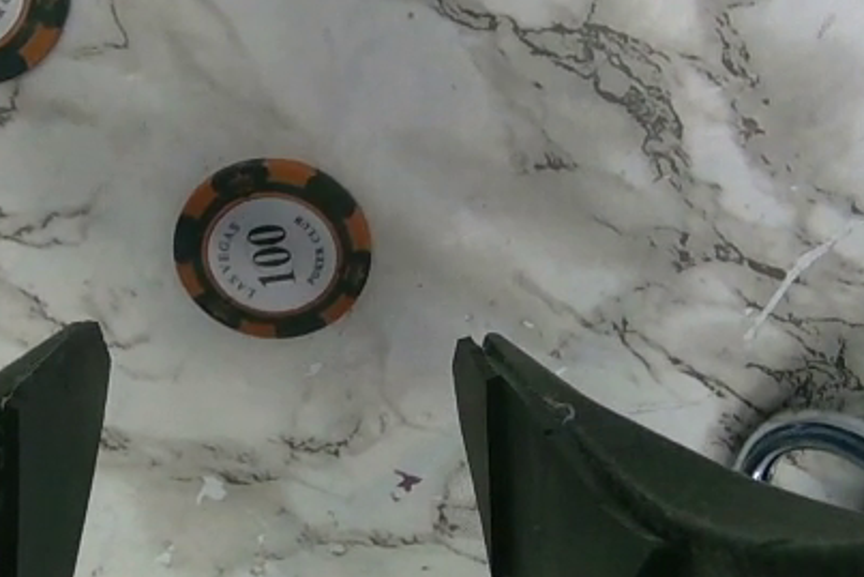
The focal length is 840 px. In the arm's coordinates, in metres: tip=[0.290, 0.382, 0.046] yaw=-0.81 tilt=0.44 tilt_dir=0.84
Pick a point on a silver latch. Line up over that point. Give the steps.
Silver latch: pixel (856, 453)
Spot straight below the gripper: (294, 280)
Error right in the picture ≈ 0.112 m
Error up in the picture ≈ -0.030 m
Picture right, in the arm's axes = (cos(yaw), sin(yaw)) = (cos(-0.81), sin(-0.81)) = (0.689, -0.724)
Picture up, in the arm's axes = (-sin(yaw), cos(yaw)) = (0.724, 0.689)
Move = error right × picture right + error up × picture up = 0.112 × (0.689, -0.724) + (-0.030) × (0.724, 0.689) = (0.055, -0.102) m
Goal = tip + move = (0.290, 0.382) + (0.055, -0.102) = (0.345, 0.280) m
Length of the move = √(0.055² + (-0.102)²) = 0.116 m
Lined up already (within 0.02 m)? 0.116 ≥ 0.02, so no
